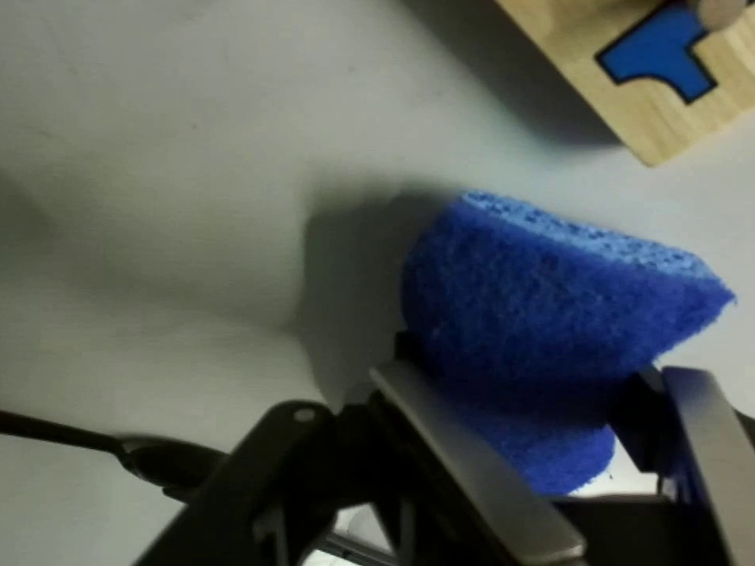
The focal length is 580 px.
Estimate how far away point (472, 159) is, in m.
0.143
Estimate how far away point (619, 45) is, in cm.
11.0
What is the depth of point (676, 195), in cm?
13.9
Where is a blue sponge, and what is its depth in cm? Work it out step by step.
Position in the image: (550, 301)
Opposite edges: (428, 230), (626, 380)
Size in pixels = sqrt((626 - 428)^2 + (380 - 230)^2) = 248 px
Physical size ≈ 5.9 cm
Depth = focal length * physical size / size in pixels = 580 * 5.9 / 248 = 13.8 cm
